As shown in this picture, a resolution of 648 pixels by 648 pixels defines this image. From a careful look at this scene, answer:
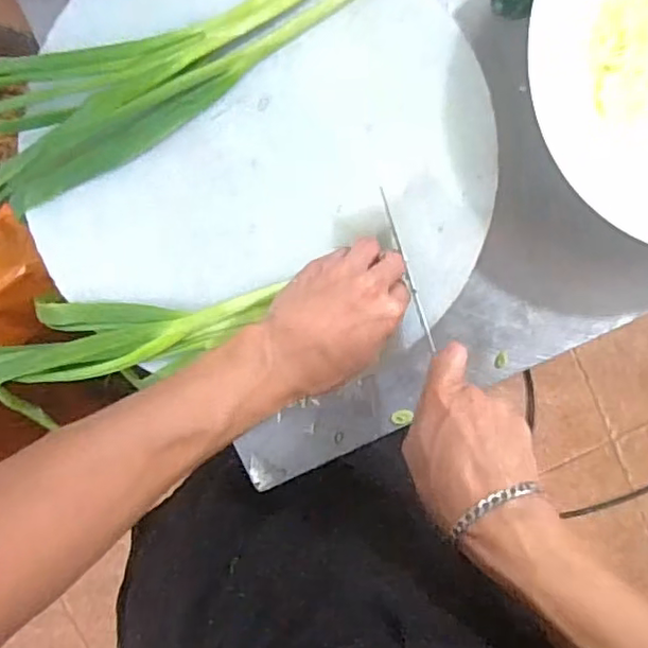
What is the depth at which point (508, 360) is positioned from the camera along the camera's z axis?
55.4 centimetres

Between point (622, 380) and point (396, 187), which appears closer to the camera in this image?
point (396, 187)

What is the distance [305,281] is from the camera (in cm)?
43.4

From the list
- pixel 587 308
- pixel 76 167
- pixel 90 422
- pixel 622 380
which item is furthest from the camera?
pixel 622 380

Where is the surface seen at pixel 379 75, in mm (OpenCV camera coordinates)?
(43, -193, 502)

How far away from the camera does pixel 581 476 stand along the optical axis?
144.1cm

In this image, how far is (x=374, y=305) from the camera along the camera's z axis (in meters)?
0.41

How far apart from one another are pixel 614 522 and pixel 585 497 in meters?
0.09

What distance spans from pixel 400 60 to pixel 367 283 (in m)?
0.20

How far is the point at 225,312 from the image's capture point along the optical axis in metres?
0.50

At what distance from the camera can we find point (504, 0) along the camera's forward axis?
52.2cm

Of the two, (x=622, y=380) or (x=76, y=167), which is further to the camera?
(x=622, y=380)

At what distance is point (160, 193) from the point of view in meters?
0.51

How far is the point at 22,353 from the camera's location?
1.679ft

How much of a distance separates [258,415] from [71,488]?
122mm

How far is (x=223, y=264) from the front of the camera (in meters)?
0.52

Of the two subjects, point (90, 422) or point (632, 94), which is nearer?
point (90, 422)

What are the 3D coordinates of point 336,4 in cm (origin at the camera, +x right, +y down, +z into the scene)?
(1.0, -24.7, 49.8)

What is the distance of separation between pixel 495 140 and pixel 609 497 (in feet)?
3.82

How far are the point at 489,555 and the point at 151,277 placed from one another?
0.32 m

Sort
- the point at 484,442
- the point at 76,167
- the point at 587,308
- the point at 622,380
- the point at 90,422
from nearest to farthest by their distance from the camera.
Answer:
the point at 90,422
the point at 484,442
the point at 76,167
the point at 587,308
the point at 622,380

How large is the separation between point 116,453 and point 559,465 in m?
1.30

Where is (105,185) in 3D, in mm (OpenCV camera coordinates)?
(-171, -109, 503)
